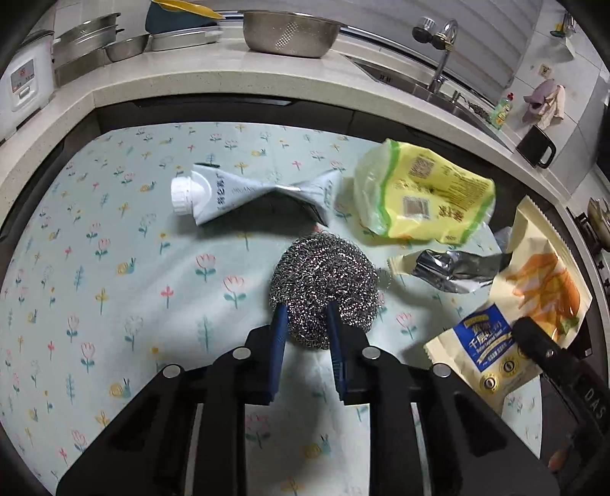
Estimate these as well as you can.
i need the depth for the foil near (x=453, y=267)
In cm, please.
12.9 cm
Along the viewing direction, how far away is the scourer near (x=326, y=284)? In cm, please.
14.0 cm
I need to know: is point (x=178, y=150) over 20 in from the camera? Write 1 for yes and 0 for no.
0
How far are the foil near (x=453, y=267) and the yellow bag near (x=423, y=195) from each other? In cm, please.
10.1 cm
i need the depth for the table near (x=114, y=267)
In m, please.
0.148 m
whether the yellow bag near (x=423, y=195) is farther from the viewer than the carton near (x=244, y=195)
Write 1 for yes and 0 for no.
1
